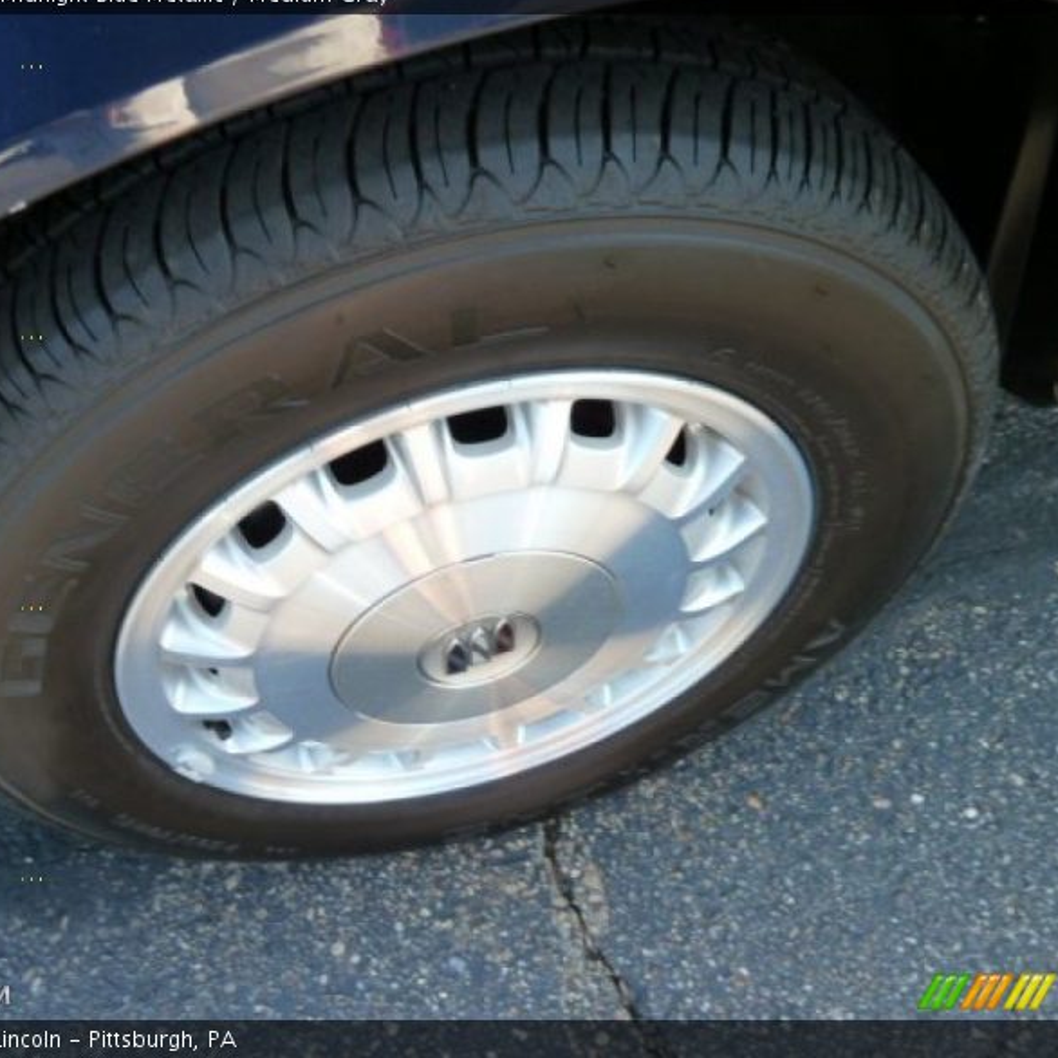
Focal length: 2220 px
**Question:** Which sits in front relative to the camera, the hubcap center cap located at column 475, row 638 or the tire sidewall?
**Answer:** tire sidewall

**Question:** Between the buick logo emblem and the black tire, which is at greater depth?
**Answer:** buick logo emblem

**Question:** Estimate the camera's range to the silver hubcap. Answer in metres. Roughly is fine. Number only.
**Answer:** 1.3

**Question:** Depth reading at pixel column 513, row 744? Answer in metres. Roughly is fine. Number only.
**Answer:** 1.4

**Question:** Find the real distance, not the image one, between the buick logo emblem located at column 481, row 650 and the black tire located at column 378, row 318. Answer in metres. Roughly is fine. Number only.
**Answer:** 0.3

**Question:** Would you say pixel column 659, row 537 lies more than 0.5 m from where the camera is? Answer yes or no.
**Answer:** Yes.

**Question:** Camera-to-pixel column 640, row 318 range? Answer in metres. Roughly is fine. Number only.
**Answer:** 1.1

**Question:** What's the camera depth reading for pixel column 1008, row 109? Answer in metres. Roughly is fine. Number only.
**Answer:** 1.3

